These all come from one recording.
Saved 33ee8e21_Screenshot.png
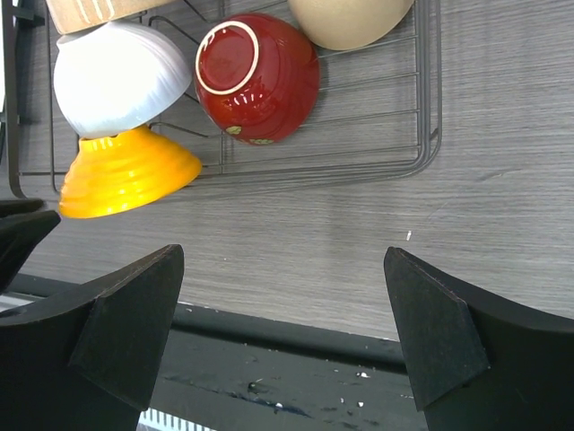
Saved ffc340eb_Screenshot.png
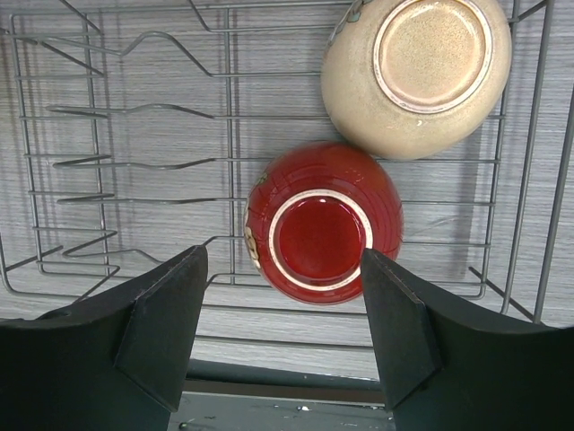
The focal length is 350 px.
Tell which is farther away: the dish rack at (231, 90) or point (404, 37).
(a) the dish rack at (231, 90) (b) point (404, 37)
(a)
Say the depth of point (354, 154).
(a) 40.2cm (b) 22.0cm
(b)
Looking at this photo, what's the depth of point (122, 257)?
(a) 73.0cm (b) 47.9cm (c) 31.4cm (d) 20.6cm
(c)
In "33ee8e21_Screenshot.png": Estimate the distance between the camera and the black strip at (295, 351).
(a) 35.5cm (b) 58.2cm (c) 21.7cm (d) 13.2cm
(a)
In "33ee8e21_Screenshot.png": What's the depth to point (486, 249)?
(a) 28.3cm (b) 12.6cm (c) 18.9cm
(a)
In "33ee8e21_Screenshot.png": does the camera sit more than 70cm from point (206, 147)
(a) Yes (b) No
(b)
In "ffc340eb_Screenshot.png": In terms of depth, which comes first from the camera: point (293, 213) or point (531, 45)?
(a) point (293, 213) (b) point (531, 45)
(a)
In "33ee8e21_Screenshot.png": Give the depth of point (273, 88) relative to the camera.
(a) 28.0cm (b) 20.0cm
(a)
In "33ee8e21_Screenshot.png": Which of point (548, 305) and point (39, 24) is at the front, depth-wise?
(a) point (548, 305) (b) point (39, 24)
(a)
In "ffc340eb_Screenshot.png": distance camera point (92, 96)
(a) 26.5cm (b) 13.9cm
(a)
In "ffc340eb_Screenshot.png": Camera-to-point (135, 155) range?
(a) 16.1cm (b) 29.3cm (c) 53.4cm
(b)
